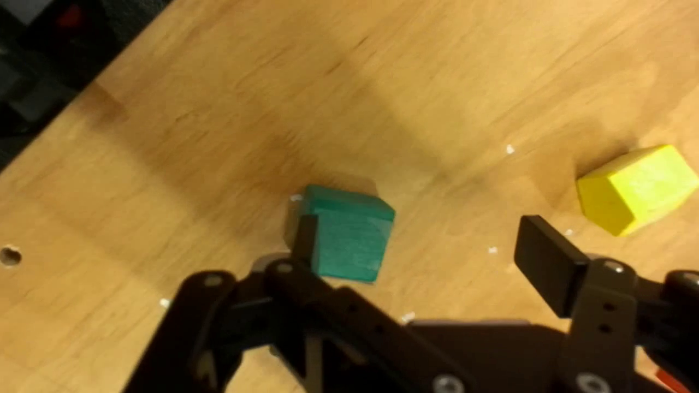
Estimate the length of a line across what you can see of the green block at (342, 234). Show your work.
True size ~ 4.1 cm
Edges: (335, 277), (351, 192)
Size in the image = sqrt((351 - 335)**2 + (277 - 192)**2) = 86 px
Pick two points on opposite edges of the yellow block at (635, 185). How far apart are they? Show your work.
True size ~ 4.0 cm
Edges: (621, 156), (653, 220)
Size in the image = sqrt((653 - 621)**2 + (220 - 156)**2) = 72 px
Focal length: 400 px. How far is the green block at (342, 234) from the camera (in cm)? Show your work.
Depth = focal length * true size / size in the image = 400 * 4.1 / 86 = 19.1 cm
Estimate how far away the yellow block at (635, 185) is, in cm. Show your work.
Depth = focal length * true size / size in the image = 400 * 4.0 / 72 = 22.2 cm
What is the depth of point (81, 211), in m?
0.181
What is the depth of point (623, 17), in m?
0.217
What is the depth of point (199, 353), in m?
0.083
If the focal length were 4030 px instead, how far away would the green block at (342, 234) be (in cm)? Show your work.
Depth = focal length * true size / size in the image = 4030 * 4.1 / 86 = 192.1 cm
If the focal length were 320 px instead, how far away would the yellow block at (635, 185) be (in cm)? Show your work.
Depth = focal length * true size / size in the image = 320 * 4.0 / 72 = 17.8 cm
